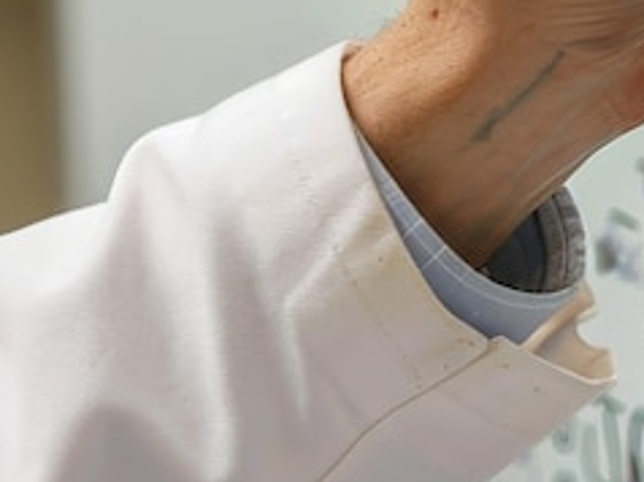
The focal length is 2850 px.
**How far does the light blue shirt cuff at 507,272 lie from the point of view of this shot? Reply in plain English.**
About 64.7 centimetres from the camera.

